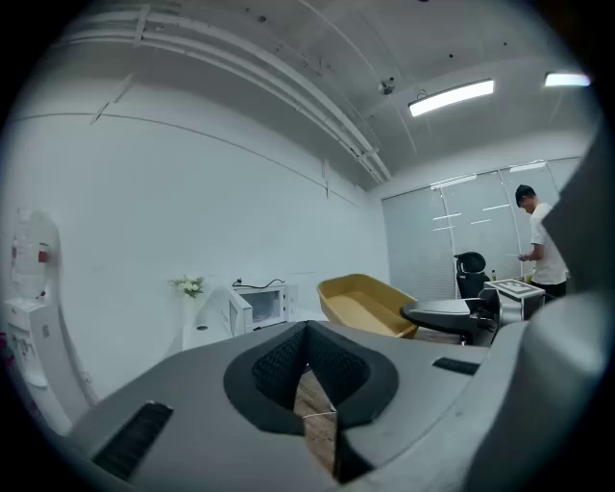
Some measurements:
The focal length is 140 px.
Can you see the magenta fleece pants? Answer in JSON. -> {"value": false}
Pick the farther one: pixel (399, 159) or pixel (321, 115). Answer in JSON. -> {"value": "pixel (399, 159)"}
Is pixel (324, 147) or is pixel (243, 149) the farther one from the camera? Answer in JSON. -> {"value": "pixel (324, 147)"}
